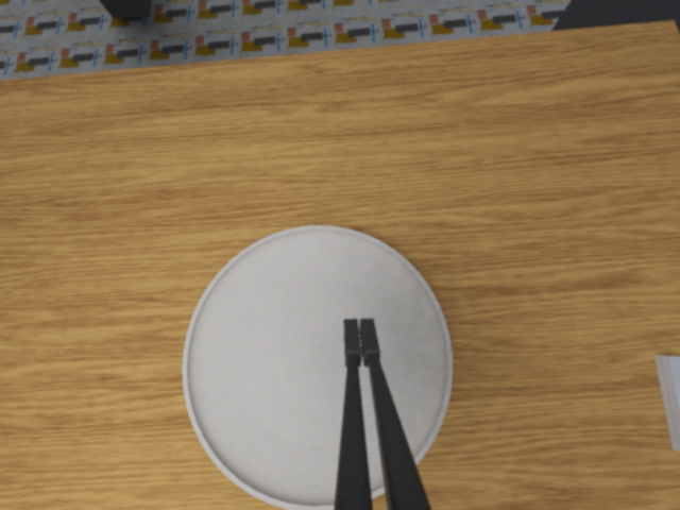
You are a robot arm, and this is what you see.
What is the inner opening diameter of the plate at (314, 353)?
23.8 centimetres
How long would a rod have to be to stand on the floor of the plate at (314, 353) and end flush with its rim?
1.9 centimetres
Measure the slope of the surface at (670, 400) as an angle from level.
90°
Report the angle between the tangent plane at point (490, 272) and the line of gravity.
90°
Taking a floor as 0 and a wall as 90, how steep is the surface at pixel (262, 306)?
0°
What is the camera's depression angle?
76°
